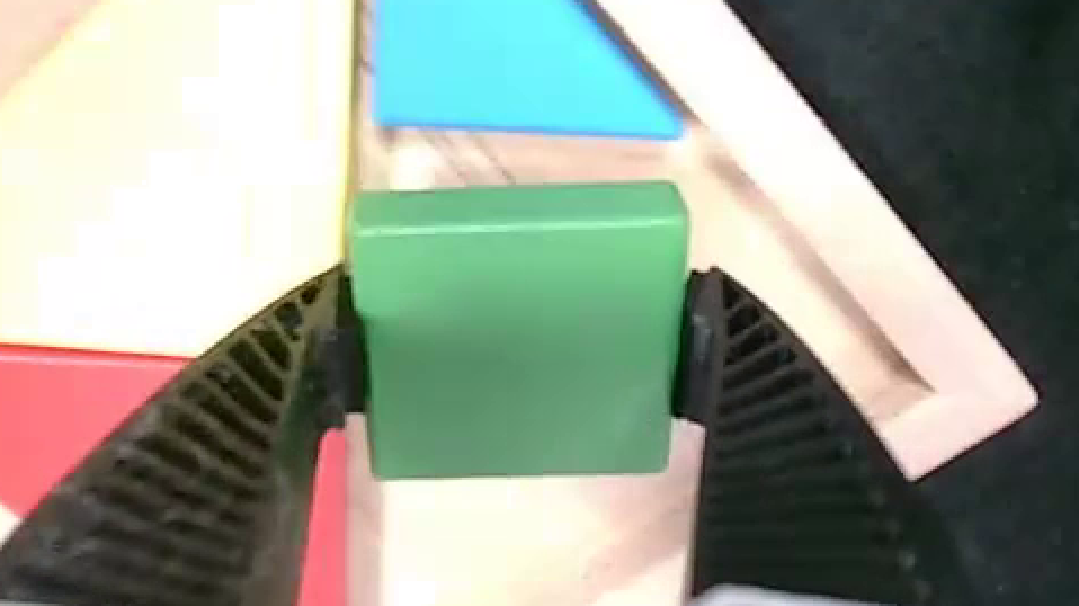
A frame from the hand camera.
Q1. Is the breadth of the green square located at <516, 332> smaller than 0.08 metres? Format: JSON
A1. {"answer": true}

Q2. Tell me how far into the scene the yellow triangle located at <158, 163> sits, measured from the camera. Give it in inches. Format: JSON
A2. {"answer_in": 4.7}

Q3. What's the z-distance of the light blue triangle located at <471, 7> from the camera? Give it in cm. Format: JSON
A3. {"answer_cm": 11.3}

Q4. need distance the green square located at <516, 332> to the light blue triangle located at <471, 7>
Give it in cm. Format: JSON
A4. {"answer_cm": 3.7}

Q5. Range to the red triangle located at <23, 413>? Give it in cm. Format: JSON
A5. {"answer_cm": 13.2}

